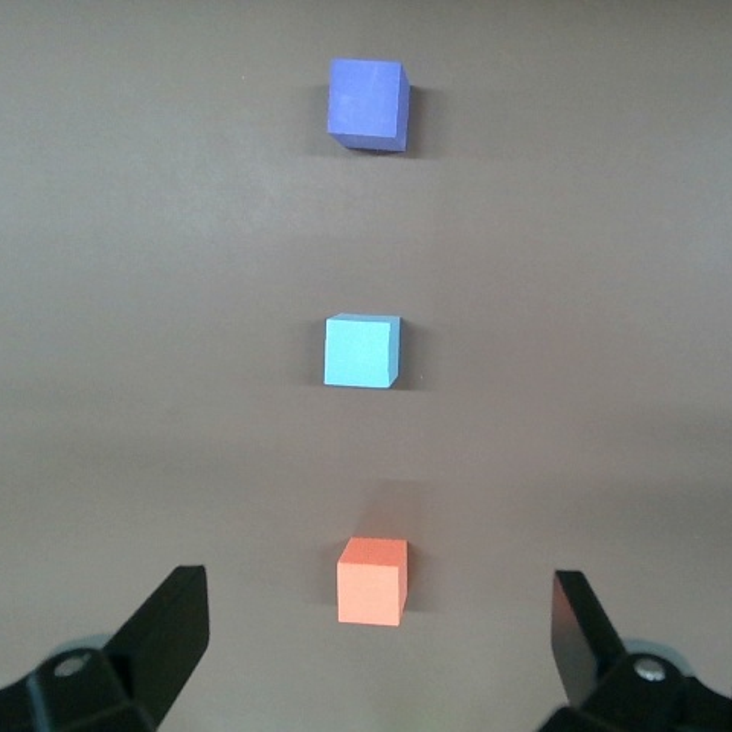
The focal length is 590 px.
(1) If the image is revealed gradually from the bottom up, which of the orange block at (371, 568) or the blue block at (368, 90) appears last?
[A] the orange block [B] the blue block
Solution: B
(2) Scanning the photo from top to bottom, which of the blue block at (368, 90) or the orange block at (371, 568) would you reach first?
[A] the orange block [B] the blue block
Solution: B
